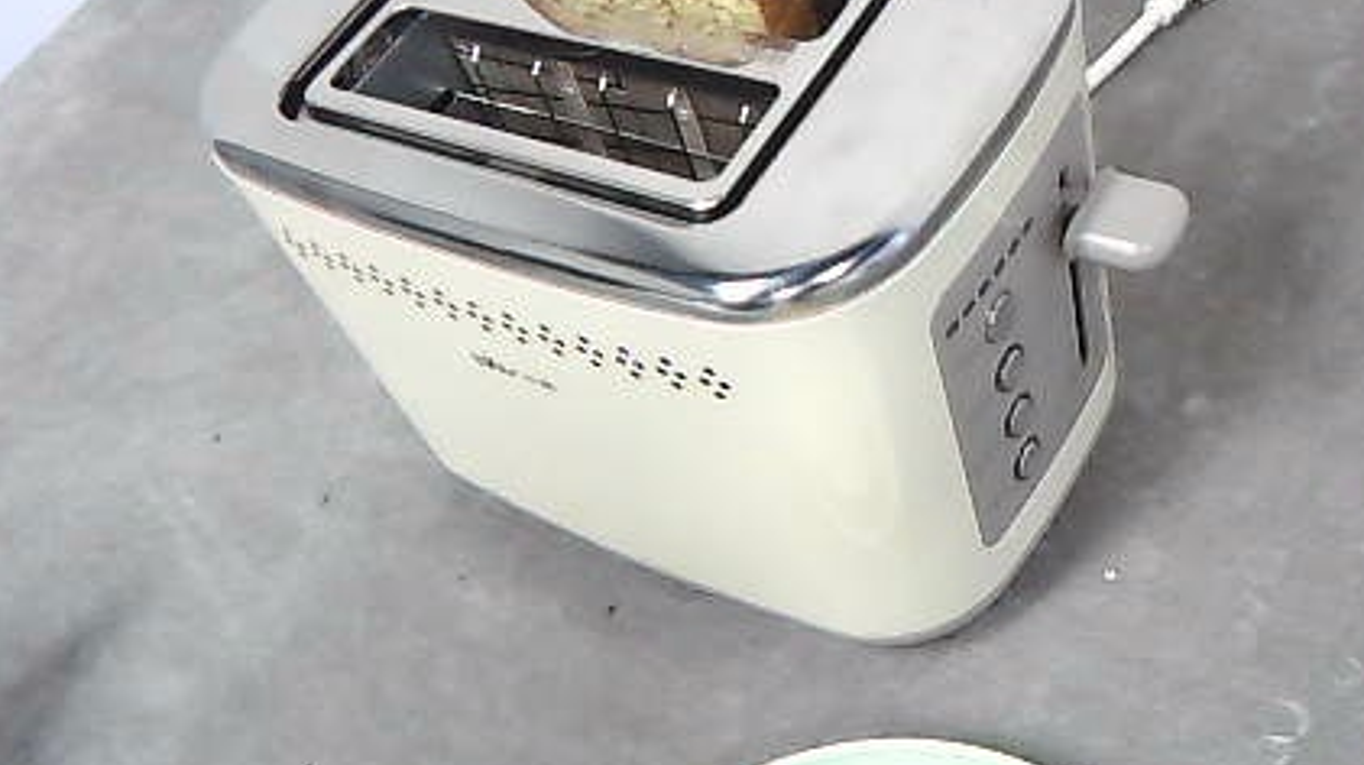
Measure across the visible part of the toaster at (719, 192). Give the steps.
Real size ≈ 28.7 cm
Edges: (260, 8), (1111, 349)
Apparent size = √((1111 − 260)² + (349 − 8)²) = 917 px
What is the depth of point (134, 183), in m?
0.759
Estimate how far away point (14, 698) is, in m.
0.586
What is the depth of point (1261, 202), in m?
0.555
